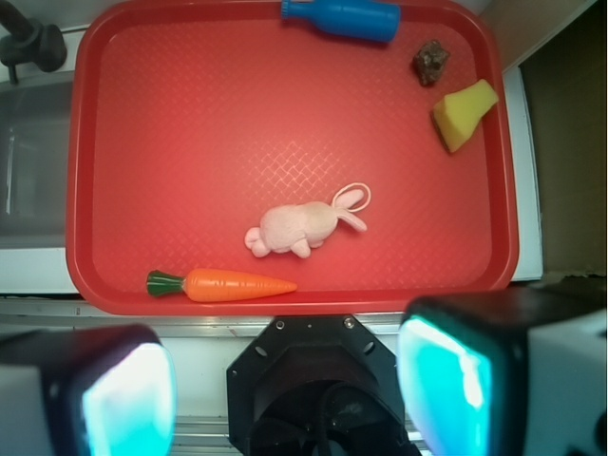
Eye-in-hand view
Q: In this picture, how far from the camera is the tray at (285, 96)?
A: 29.4 cm
Q: Find a carrot and give the pixel.
A: (220, 282)
Q: The plush is less than 46 cm from camera, true? (Y/N)
A: Y
